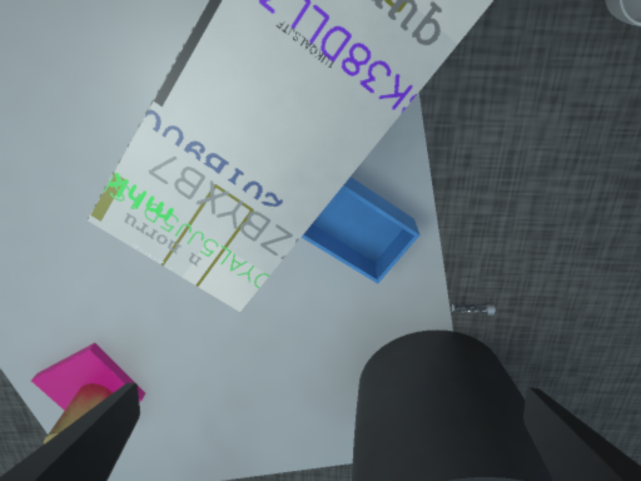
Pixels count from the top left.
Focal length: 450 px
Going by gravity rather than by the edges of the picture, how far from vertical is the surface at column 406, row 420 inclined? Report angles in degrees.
~4°
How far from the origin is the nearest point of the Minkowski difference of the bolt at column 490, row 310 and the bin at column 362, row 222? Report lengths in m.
~0.064 m
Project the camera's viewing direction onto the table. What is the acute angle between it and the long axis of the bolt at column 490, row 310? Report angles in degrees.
~86°
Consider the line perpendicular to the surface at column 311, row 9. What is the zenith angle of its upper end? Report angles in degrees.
~0°
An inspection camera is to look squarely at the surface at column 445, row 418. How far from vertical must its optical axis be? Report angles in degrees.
~87°
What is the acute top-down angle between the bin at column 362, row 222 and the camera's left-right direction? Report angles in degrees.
~34°
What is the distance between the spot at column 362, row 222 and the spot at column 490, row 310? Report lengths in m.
~0.113 m
